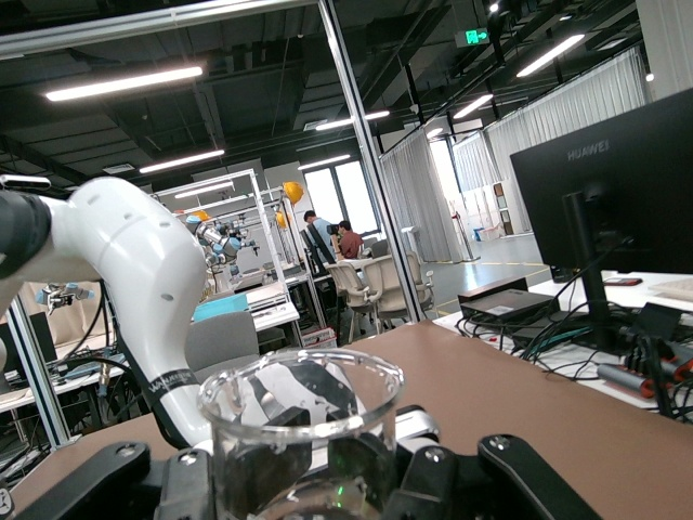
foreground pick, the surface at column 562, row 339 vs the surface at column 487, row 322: surface at column 562, row 339
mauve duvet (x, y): no mauve duvet in this image
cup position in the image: column 302, row 433
